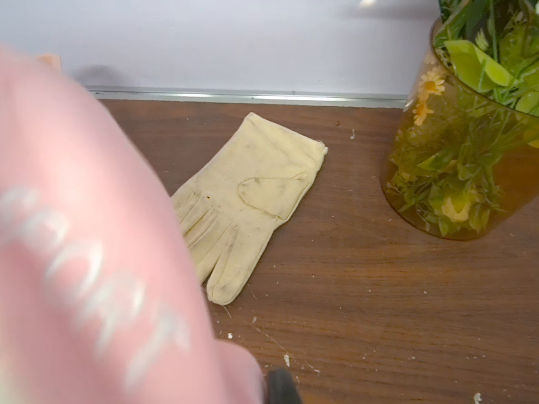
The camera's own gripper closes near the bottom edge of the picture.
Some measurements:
Moving straight along its axis, the tool tip reaches the level of the cream glove at (243, 194) after 0.28 meters.
